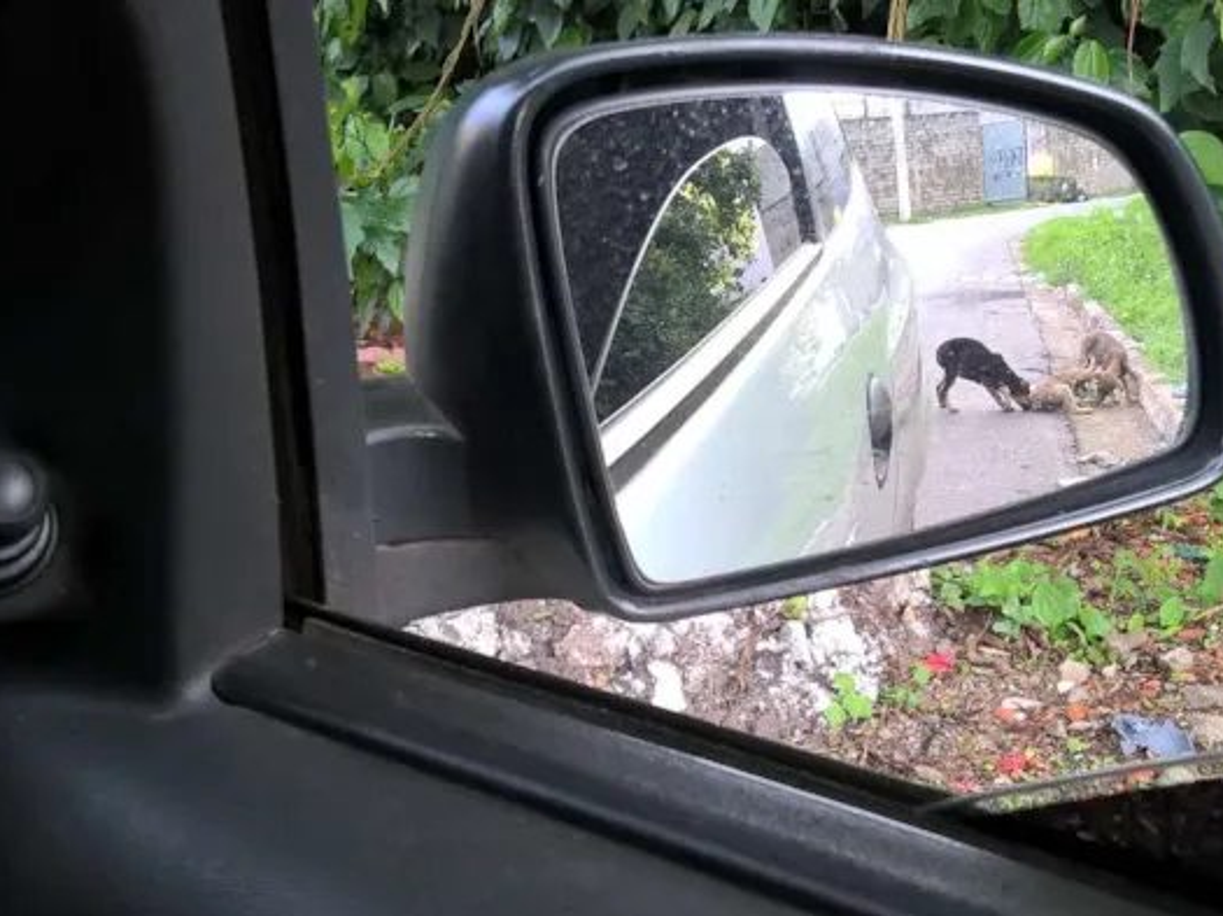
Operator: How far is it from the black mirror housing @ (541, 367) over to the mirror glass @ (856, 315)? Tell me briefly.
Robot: 0.164m
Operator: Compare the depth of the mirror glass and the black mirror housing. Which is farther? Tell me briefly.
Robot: the mirror glass
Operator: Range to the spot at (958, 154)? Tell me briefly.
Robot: Roughly 0.739m from the viewpoint.
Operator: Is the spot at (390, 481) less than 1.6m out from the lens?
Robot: yep
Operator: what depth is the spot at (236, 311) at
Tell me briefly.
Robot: 0.598m, roughly.
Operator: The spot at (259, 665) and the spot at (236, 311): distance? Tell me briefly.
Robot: The distance is about 0.088m.
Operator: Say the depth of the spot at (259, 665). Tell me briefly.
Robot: It's roughly 0.609m from the lens.
